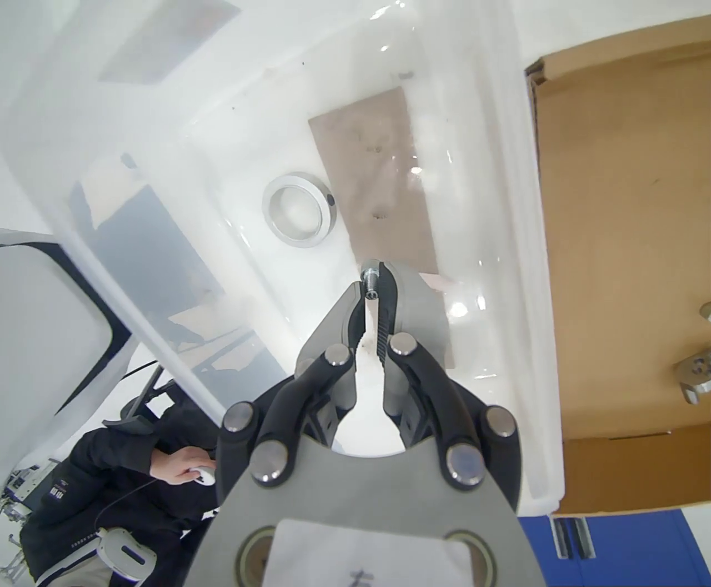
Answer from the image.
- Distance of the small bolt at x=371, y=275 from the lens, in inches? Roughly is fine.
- Roughly 5in.
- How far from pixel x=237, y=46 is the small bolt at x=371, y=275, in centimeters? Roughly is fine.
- Roughly 16cm.
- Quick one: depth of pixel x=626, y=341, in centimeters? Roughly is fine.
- Roughly 19cm.
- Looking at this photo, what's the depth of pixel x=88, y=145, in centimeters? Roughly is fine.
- Roughly 12cm.
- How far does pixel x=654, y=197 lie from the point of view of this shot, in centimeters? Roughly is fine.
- Roughly 14cm.
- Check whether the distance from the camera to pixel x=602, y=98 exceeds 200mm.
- No.
